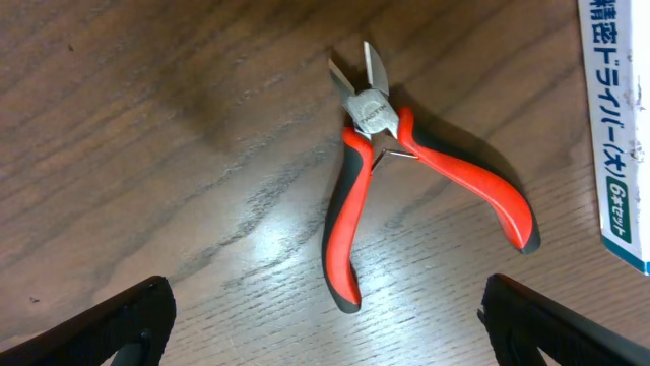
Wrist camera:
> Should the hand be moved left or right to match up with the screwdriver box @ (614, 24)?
Right, no doubt.
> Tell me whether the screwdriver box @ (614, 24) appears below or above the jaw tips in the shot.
The screwdriver box @ (614, 24) appears above the jaw tips in the shot.
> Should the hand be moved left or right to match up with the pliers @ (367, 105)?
Right, no doubt.
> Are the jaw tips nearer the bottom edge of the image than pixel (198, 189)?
Yes.
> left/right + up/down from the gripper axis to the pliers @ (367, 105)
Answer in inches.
It's 0.6 in to the right and 1.9 in up.
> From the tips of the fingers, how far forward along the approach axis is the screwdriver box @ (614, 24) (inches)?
1.4 in along the approach axis.
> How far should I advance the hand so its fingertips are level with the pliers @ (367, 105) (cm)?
It's 4.0 cm.
